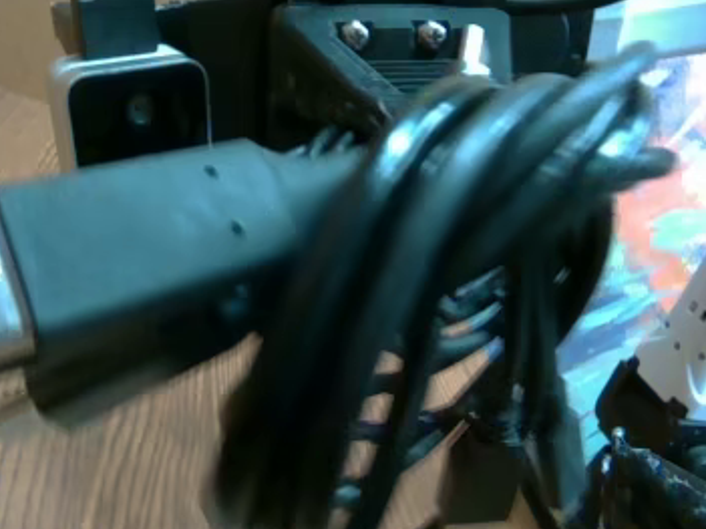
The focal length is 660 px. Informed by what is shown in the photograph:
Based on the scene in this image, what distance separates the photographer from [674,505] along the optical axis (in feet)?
0.275

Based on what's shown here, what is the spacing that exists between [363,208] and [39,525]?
350 mm

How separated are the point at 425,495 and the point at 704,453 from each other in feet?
0.655

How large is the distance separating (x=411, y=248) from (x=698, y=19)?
27.8 centimetres

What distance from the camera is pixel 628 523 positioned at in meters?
0.095

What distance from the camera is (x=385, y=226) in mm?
83

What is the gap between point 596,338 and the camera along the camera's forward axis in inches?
49.36

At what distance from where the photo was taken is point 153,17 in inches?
6.58

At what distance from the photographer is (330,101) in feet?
0.500

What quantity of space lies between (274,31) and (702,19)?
0.727 ft

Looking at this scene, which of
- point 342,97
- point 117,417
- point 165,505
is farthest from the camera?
point 117,417

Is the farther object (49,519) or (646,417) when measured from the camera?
(646,417)

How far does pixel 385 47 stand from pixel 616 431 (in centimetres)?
42.5

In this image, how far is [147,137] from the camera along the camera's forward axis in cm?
16.9

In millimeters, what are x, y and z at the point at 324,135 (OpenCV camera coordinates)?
(-7, -30, 153)

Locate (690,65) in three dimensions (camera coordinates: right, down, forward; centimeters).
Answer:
(51.1, -30.3, 102.3)

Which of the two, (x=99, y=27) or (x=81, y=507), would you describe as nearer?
(x=99, y=27)

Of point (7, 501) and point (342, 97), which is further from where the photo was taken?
point (7, 501)

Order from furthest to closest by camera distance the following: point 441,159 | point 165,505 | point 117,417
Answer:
point 117,417
point 165,505
point 441,159

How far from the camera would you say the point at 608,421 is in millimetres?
520

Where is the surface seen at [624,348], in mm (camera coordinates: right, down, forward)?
(505, 157, 1273)

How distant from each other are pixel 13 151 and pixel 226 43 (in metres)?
0.610

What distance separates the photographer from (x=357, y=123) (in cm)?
14.4
